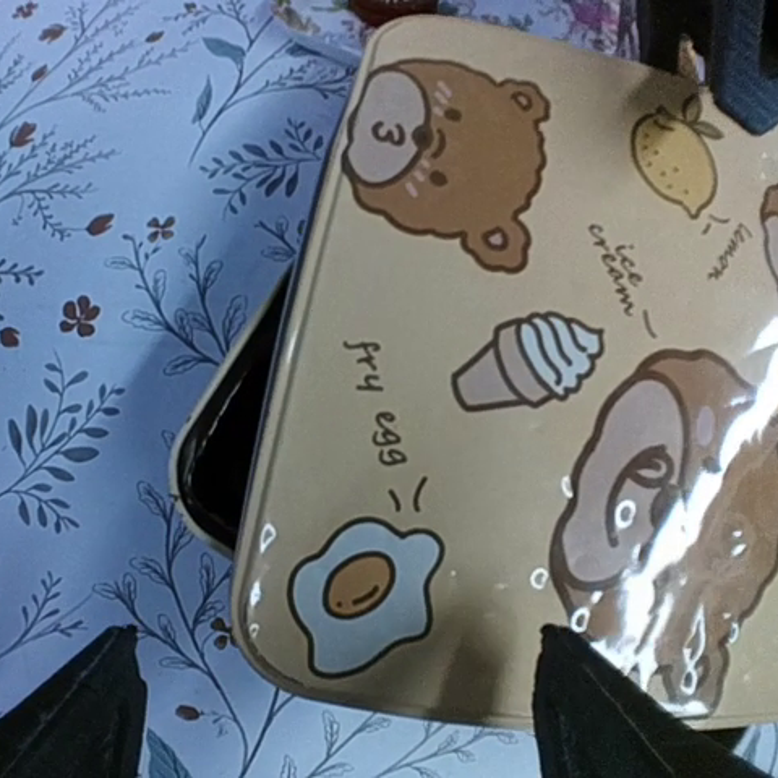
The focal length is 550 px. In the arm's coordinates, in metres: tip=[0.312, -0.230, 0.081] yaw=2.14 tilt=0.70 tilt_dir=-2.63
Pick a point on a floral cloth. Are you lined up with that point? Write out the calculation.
Floral cloth: pixel (73, 219)
Where the gripper would land if it went straight down: (336, 648)
Offset right in the image ≈ -0.103 m
Offset up in the image ≈ 0.140 m
Image right, in the arm's axes = (cos(yaw), sin(yaw)) = (cos(2.14), sin(2.14)) = (-0.539, 0.842)
Image up, in the arm's axes = (-sin(yaw), cos(yaw)) = (-0.842, -0.539)
Move = offset right × image right + offset up × image up = -0.103 × (-0.539, 0.842) + 0.140 × (-0.842, -0.539) = (-0.062, -0.162) m
New position = tip + move = (0.312, -0.230) + (-0.062, -0.162) = (0.250, -0.392) m
Length of the move = √((-0.062)² + (-0.162)²) = 0.173 m
Lined up (within 0.02 m)? 0.173 ≥ 0.02, so no
